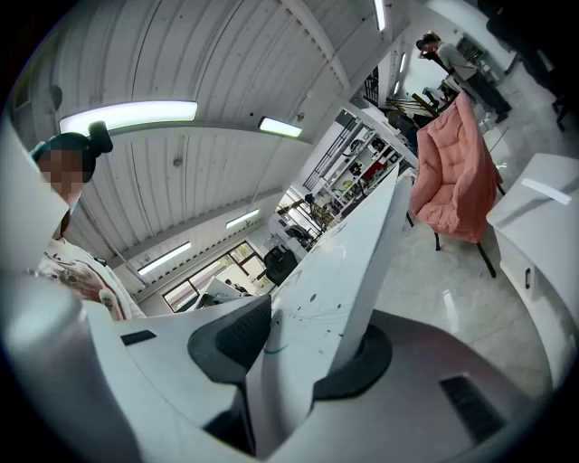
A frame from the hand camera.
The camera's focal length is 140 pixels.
Q1. In the actual world, the spot at pixel (370, 174) is how far from the spot at pixel (165, 233)?
A1. 4.62 m.

Q2. How far away does the spot at pixel (165, 233) sit from the point where this was shot?
A2. 2.00 m.

Q3. distance camera the spot at pixel (234, 192)
A3. 2.93 m.

Q4. Which has the larger depth value, the spot at pixel (260, 165) or the spot at pixel (250, 110)?
A4. The spot at pixel (260, 165).

Q5. What's the range from the camera to the spot at pixel (199, 116)?
A5. 1.16 m.

Q6. Say whether the spot at pixel (370, 174) is located less than 4 m from the camera that shot this.
A6. Yes.

